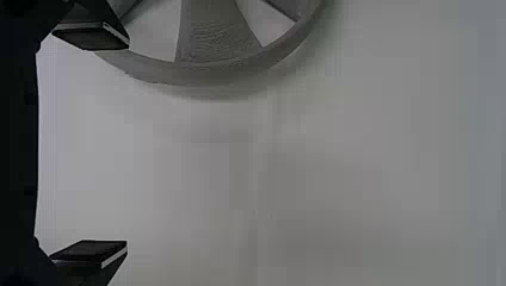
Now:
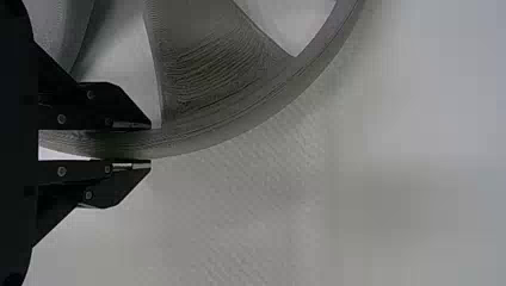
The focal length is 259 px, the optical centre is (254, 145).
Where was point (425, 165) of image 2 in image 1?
[335, 138]
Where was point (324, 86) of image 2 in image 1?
[278, 79]
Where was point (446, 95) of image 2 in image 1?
[353, 97]
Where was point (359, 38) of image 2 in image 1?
[304, 53]
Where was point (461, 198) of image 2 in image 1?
[354, 162]
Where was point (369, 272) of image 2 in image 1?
[291, 202]
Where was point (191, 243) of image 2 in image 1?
[175, 167]
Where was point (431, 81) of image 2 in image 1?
[345, 87]
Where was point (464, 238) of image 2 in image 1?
[353, 188]
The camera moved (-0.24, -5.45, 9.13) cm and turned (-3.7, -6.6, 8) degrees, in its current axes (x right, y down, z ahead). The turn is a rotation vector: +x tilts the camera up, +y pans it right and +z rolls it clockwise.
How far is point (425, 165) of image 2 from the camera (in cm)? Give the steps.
In image 1: (335, 138)
Lens distortion: small
Without the rotation = (335, 138) rotated by (3.7, 6.6, -8) degrees = (367, 107)
Shift in x = 367 - 425 = -58 px
Pixels from centre = 367 - 254 = 113 px
Depth = (focal length * move right - pixels from centre * move ahead) / shift = (259 * (-0.24) - 113 * 9.13) / (-58) = (-62.16 - 1031.69) / (-58) = -1093.85 / (-58) = 18.9 cm
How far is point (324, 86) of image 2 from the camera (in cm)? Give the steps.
In image 1: (278, 79)
Lens distortion: small
Without the rotation = (278, 79) rotated by (3.7, 6.6, -8) degrees = (298, 55)
Shift in y = 55 - 86 = -31 px
Pixels from centre = 55 - 145 = -90 px
Depth = (focal length * move down - pixels from centre * move ahead) / shift = (259 * (-5.45) - (-90) * 9.13) / (-31) = (-1411.55 - (-821.7)) / (-31) = -589.85 / (-31) = 19.0 cm
